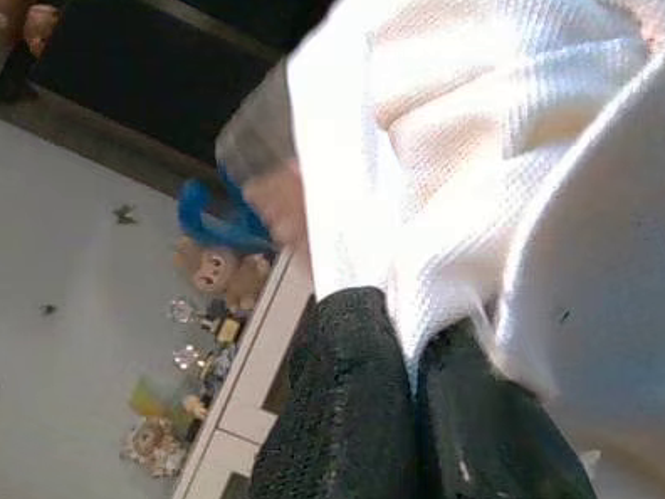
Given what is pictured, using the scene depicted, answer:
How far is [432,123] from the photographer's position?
0.09 metres

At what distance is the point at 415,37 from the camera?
0.09 metres

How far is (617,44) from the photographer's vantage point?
79 millimetres

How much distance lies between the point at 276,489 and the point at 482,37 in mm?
58

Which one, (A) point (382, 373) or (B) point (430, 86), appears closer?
(A) point (382, 373)

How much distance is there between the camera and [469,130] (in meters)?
0.09

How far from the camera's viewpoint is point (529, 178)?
2.98 inches

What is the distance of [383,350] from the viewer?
0.07 metres

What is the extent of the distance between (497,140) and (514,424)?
0.04 metres

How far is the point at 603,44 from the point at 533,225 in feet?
0.08

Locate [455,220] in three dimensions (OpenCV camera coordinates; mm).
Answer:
(14, -3, 78)

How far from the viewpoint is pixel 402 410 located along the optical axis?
6.5 cm

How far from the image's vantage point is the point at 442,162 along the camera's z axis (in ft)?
0.29

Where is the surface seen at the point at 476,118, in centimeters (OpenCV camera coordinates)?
(1.8, -1.6, 8.4)

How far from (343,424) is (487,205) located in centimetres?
3.0

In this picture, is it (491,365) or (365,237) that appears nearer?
(491,365)
